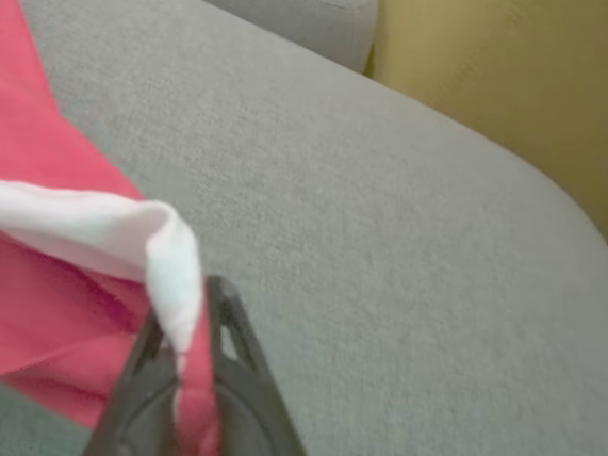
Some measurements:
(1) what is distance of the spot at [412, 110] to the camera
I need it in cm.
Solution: 40.6 cm
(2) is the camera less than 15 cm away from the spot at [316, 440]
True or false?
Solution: False
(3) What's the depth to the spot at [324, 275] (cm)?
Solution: 23.9 cm
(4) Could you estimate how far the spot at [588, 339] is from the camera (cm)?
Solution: 33.2 cm
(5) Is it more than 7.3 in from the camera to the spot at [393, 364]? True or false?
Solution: True
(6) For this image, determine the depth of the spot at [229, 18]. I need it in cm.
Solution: 34.4 cm
